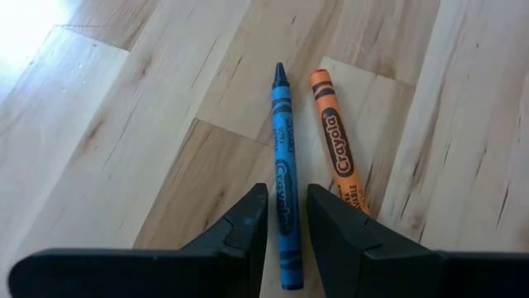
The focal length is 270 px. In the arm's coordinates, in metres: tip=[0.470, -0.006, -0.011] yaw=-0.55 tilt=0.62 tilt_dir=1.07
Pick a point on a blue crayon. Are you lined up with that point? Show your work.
Blue crayon: at (282, 157)
Where the gripper would land if lowered straight down: (290, 197)
Gap right in the picture ~ -0.004 m
Gap up in the picture ~ 0.015 m
Picture right, in the arm's axes = (cos(yaw), sin(yaw)) = (cos(-0.55), sin(-0.55)) = (0.853, -0.523)
Picture up, in the arm's axes = (-sin(yaw), cos(yaw)) = (0.523, 0.853)
Move = gap right * picture right + gap up * picture up = -0.004 * (0.853, -0.523) + 0.015 * (0.523, 0.853) = (0.004, 0.015) m
Target = tip + move = (0.470, -0.006) + (0.004, 0.015) = (0.474, 0.009) m
Distance to move = sqrt(0.004**2 + 0.015**2) = 0.016 m
Lined up (within 0.02 m)? 0.016 < 0.02, so yes
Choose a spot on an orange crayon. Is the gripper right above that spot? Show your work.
Orange crayon: at (338, 149)
Where the gripper would land if lowered straight down: (290, 197)
Gap right in the picture ~ 0.019 m
Gap up in the picture ~ 0.019 m
Picture right, in the arm's axes = (cos(yaw), sin(yaw)) = (cos(-0.55), sin(-0.55)) = (0.853, -0.523)
Picture up, in the arm's axes = (-sin(yaw), cos(yaw)) = (0.523, 0.853)
Move = gap right * picture right + gap up * picture up = 0.019 * (0.853, -0.523) + 0.019 * (0.523, 0.853) = (0.026, 0.006) m
Target = tip + move = (0.470, -0.006) + (0.026, 0.006) = (0.496, 0.000) m
Distance to move = sqrt(0.026**2 + 0.006**2) = 0.027 m
Lined up (within 0.02 m)? 0.027 >= 0.02, so no
